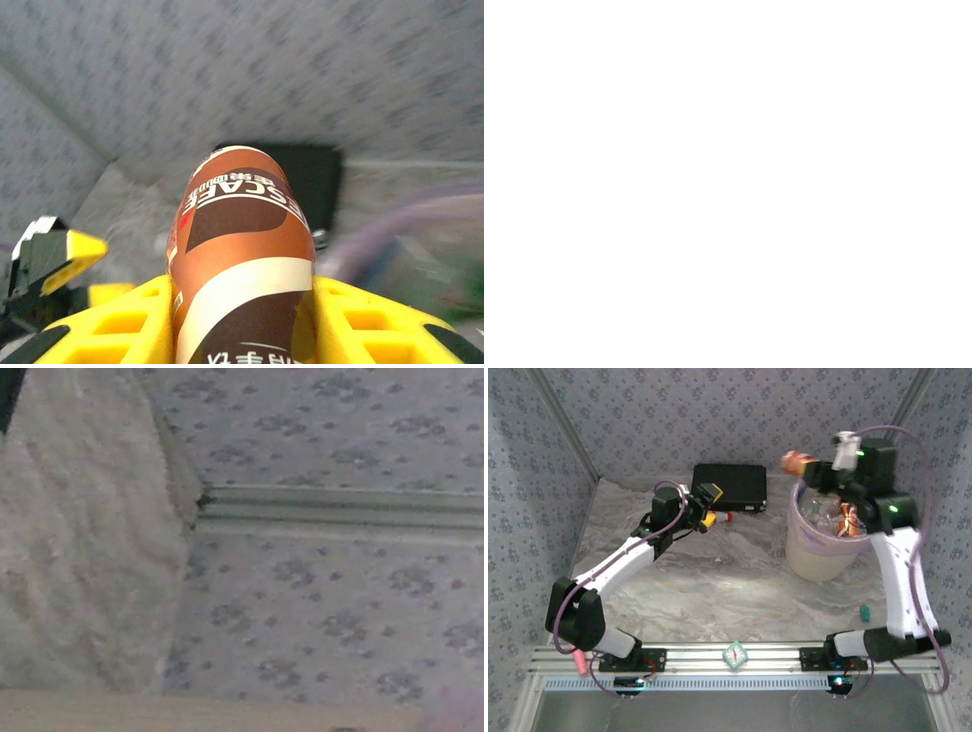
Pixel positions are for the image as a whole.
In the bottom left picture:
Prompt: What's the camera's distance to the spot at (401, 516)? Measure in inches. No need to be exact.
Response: Roughly 32 in.

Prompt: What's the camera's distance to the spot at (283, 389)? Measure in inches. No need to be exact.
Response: Roughly 26 in.

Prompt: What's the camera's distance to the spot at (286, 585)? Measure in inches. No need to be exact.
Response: Roughly 33 in.

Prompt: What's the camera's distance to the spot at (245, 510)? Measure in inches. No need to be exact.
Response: Roughly 34 in.

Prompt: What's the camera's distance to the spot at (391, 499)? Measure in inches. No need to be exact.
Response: Roughly 32 in.

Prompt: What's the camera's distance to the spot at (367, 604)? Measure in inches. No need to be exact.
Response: Roughly 31 in.

